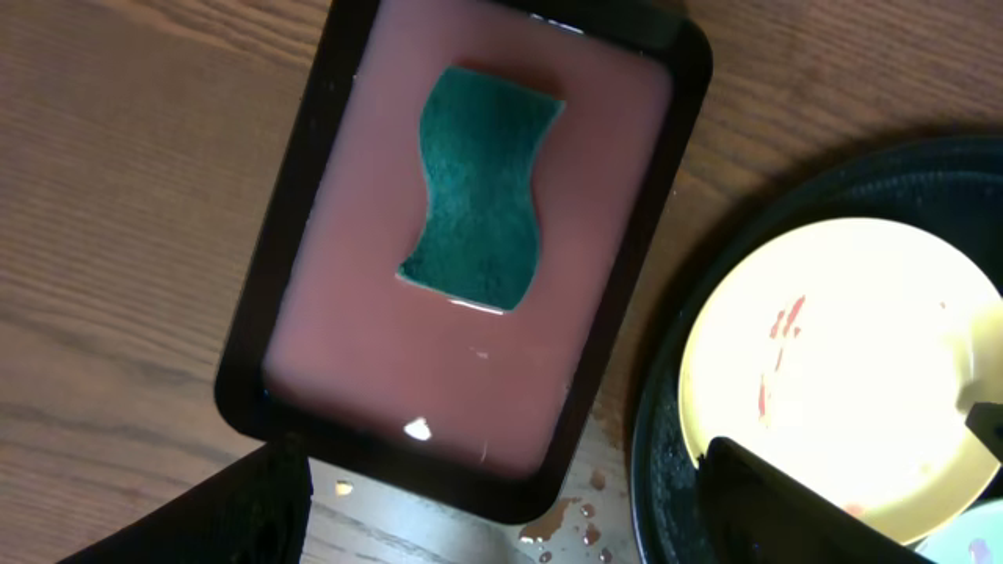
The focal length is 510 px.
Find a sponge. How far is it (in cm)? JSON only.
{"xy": [481, 185], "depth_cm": 26.2}
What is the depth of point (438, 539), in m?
0.307
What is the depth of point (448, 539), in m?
0.307
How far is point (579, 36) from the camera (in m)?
0.282
